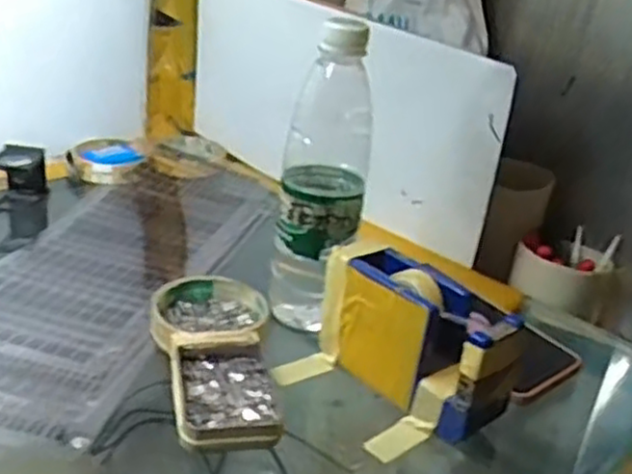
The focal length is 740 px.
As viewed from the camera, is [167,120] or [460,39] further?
[167,120]

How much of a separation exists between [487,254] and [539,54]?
0.22 metres

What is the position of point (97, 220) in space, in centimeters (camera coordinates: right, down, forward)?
(-20.6, -1.6, 70.2)

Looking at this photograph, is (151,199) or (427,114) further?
(151,199)

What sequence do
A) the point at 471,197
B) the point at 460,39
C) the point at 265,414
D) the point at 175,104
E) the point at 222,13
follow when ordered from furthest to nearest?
1. the point at 175,104
2. the point at 222,13
3. the point at 460,39
4. the point at 471,197
5. the point at 265,414

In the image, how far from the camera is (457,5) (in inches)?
29.07

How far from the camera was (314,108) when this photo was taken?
515 millimetres

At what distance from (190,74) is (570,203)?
0.47 metres

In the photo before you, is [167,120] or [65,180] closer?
[65,180]

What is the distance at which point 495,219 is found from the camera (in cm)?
67.7

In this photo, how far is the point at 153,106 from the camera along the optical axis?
0.92 m

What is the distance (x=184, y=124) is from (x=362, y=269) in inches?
19.93

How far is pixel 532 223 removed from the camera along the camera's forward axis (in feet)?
2.36

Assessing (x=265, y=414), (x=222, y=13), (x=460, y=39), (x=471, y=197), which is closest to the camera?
(x=265, y=414)

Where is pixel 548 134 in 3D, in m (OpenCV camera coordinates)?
(0.236, -0.104, 0.754)

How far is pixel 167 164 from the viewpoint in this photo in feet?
2.69

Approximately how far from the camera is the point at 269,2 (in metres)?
0.78

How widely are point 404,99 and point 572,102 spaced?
0.17m

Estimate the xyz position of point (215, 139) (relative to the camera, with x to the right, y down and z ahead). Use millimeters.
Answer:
(-125, -122, 922)

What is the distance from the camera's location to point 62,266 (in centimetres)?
61.8

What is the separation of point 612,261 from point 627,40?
199 millimetres

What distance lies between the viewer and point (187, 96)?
925 millimetres

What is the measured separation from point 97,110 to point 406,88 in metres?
0.37
